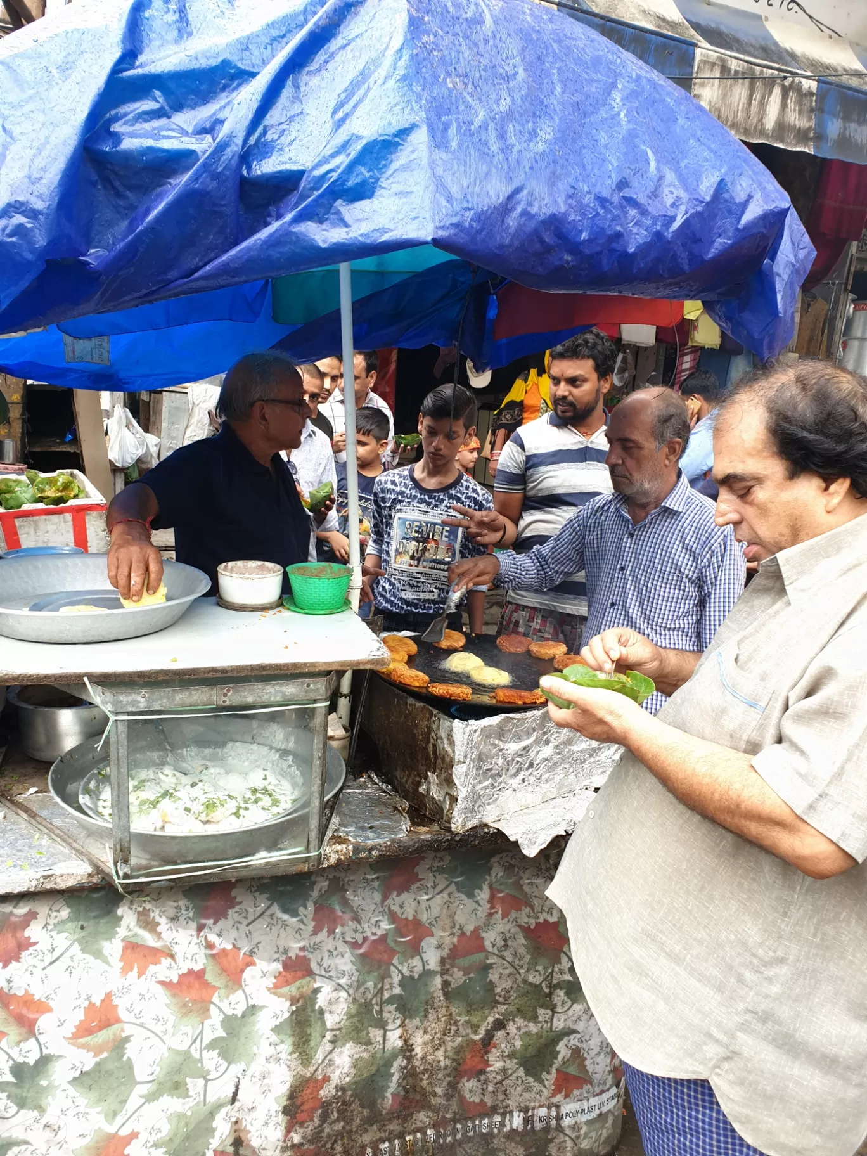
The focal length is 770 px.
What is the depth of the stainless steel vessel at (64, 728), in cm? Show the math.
Endpoints: (18, 724), (107, 724)
Physical size ≈ 26.4 cm
Size in the image = 107 - 18 = 89 px
Depth = focal length × physical size / size in the image = 770 × 26.4 / 89 = 228.4 cm
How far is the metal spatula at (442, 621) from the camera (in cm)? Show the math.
Endpoints: (463, 589), (428, 642)
Physical size ≈ 24.7 cm
Size in the image = √((463 - 428)² + (642 - 589)²) = 64 px
Depth = focal length × physical size / size in the image = 770 × 24.7 / 64 = 297.2 cm
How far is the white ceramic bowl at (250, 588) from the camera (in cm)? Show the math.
Endpoints: (218, 585), (282, 585)
Physical size ≈ 18.8 cm
Size in the image = 282 - 218 = 64 px
Depth = focal length × physical size / size in the image = 770 × 18.8 / 64 = 226.2 cm
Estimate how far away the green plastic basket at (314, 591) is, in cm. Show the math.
Endpoints: (286, 571), (352, 571)
Physical size ≈ 19.4 cm
Size in the image = 352 - 286 = 66 px
Depth = focal length × physical size / size in the image = 770 × 19.4 / 66 = 226.3 cm
